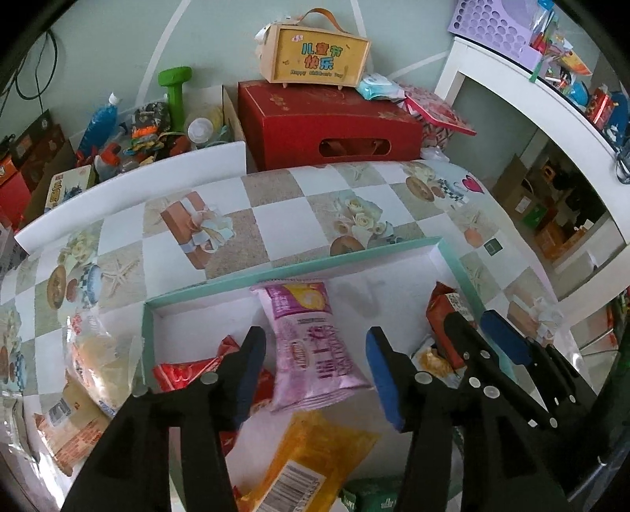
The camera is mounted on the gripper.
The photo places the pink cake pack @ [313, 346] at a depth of 6 in.
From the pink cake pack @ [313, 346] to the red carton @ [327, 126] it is 13 in.
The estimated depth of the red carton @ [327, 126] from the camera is 13 in.
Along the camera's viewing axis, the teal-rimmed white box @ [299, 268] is 8 in out.
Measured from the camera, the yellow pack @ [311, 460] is 4 in away.
